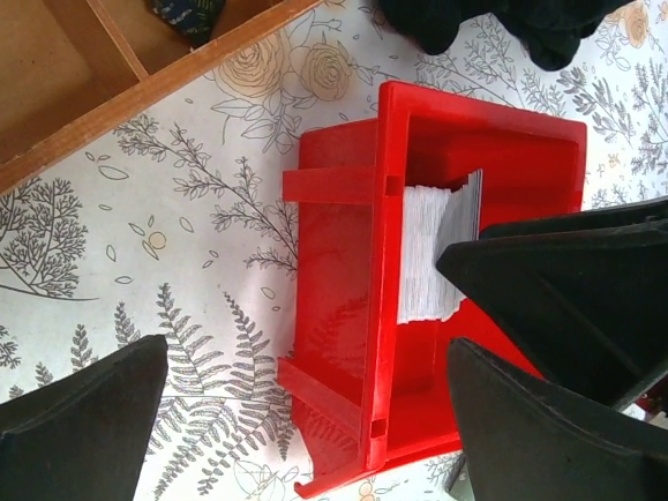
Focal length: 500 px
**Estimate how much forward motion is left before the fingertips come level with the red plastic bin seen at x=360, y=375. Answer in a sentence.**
Depth-wise, along the approach, the red plastic bin seen at x=360, y=375 lies in front of the fingers by 19 mm.

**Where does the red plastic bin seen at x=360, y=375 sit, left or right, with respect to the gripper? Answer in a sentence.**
The red plastic bin seen at x=360, y=375 lies to the gripper's right.

